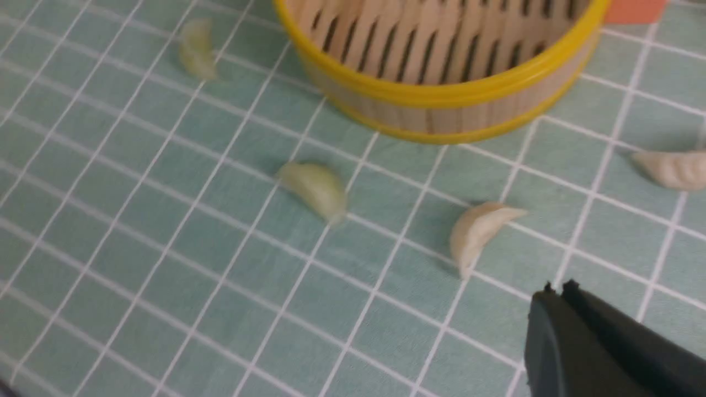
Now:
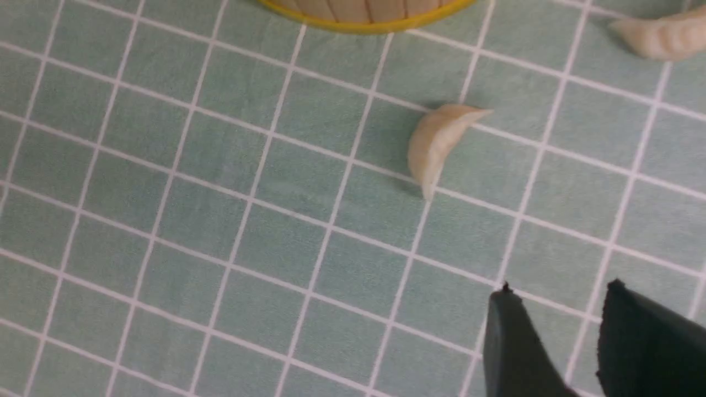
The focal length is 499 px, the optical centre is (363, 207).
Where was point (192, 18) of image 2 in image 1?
[294, 116]
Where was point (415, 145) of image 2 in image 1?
[457, 228]
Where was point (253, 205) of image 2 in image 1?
[312, 264]
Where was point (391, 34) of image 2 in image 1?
[447, 145]
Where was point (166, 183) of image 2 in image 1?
[244, 238]
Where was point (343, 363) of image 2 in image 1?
out of view
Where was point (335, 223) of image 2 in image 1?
[379, 289]
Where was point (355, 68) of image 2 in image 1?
[415, 166]
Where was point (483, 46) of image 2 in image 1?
[522, 162]
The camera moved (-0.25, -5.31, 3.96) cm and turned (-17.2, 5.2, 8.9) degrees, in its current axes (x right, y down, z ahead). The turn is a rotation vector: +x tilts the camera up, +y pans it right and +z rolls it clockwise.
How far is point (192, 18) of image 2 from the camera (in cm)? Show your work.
In image 1: (294, 116)
Lens distortion: small
Corrected for the turn = (294, 116) rotated by (17.2, -5.2, -8.9) degrees = (209, -38)
Parallax in y = -38 - 18 = -56 px
Pixels from centre = -38 - 207 = -245 px
Depth = (focal length · move down - pixels from centre · move ahead) / parallax = (499 · (-5.31) - (-245) · 3.96) / (-56) = (-2649.69 - (-970.2)) / (-56) = -1679.49 / (-56) = 30.0 cm
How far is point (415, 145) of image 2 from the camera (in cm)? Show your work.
In image 1: (457, 228)
Lens distortion: small
Corrected for the turn = (457, 228) rotated by (17.2, -5.2, -8.9) degrees = (403, 65)
Parallax in y = 65 - 145 = -80 px
Pixels from centre = 65 - 207 = -142 px
Depth = (focal length · move down - pixels from centre · move ahead) / parallax = (499 · (-5.31) - (-142) · 3.96) / (-80) = (-2649.69 - (-562.32)) / (-80) = -2087.37 / (-80) = 26.1 cm
